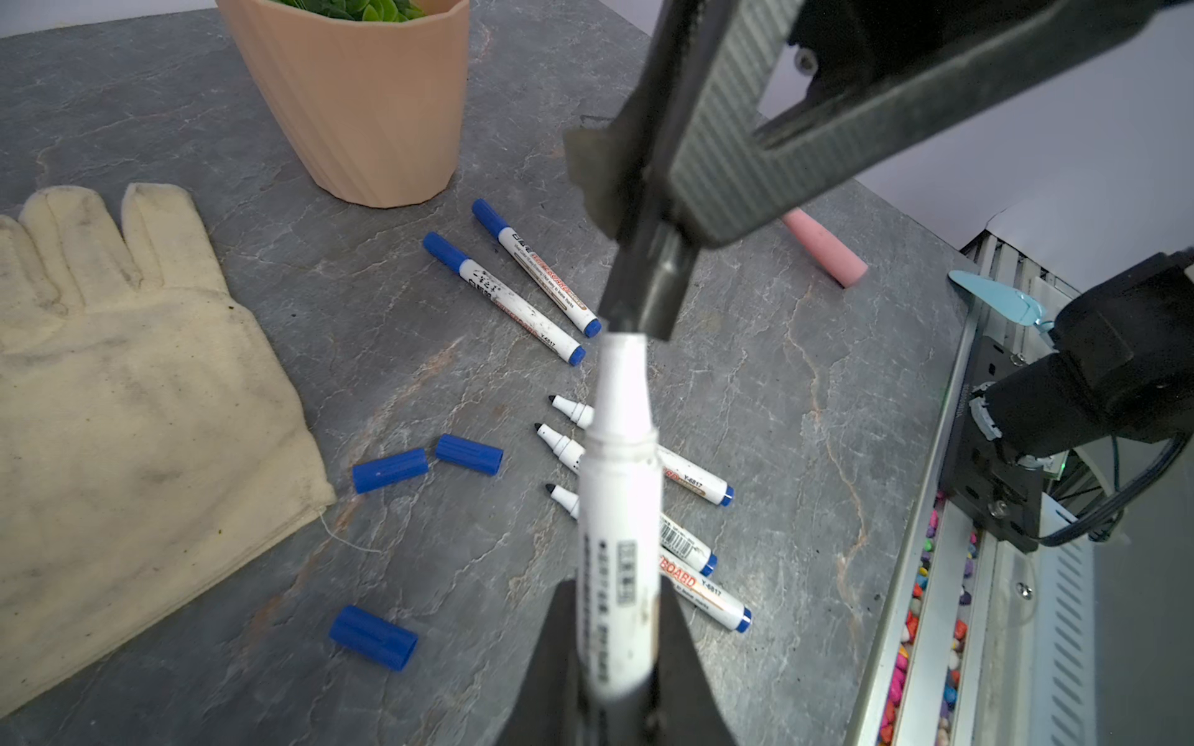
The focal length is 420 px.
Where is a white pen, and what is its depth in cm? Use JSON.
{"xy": [445, 252], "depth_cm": 29.2}
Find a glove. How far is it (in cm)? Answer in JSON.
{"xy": [163, 467], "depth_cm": 19.5}
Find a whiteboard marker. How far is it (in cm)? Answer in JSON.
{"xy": [499, 229], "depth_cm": 31.5}
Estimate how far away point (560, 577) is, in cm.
21.9
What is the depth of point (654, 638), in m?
0.068
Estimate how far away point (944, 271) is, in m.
0.464
